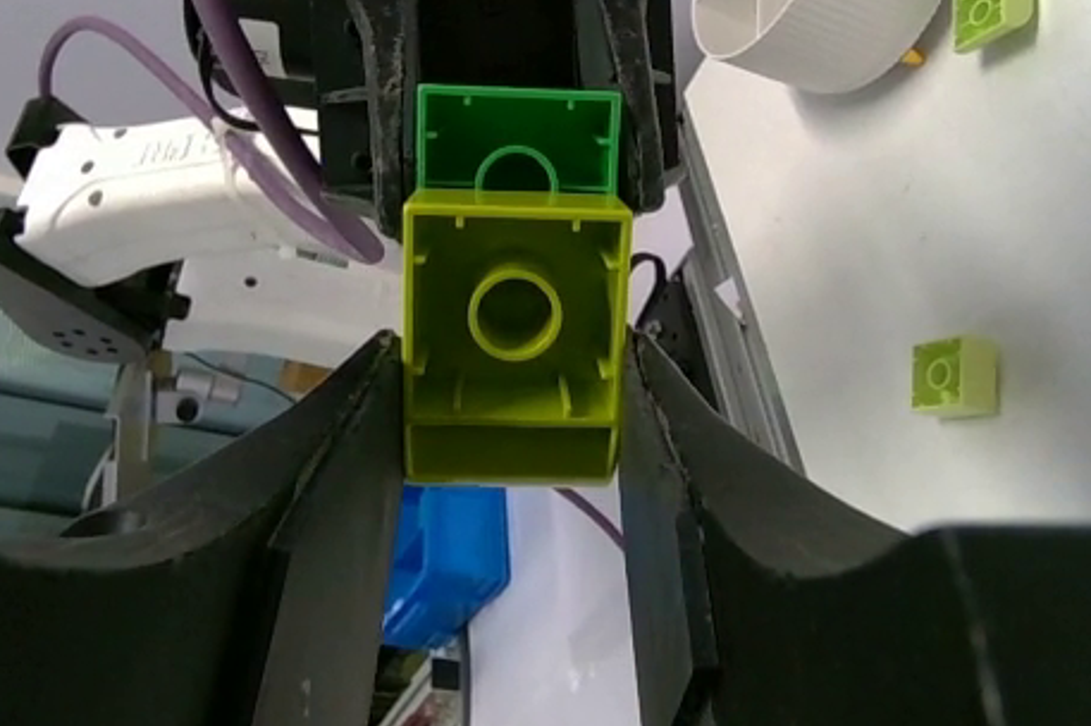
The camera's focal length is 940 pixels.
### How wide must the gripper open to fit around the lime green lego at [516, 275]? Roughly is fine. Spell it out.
Three centimetres

